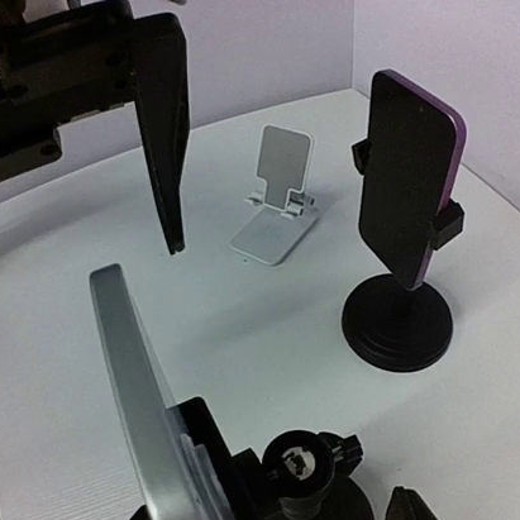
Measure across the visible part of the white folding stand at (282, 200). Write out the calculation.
Physical size ≈ 15.1 cm
Edges: (264, 264), (302, 133)
Size in pixels = √((302 − 264)² + (264 − 133)²) = 136 px
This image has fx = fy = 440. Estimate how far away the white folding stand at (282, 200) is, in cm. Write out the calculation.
Depth = focal length × physical size / size in pixels = 440 × 15.1 / 136 = 48.9 cm
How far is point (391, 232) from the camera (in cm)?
29.1
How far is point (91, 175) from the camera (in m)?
0.644
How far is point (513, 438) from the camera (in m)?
0.336
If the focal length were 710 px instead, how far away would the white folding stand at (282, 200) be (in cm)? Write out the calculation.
Depth = focal length × physical size / size in pixels = 710 × 15.1 / 136 = 78.8 cm
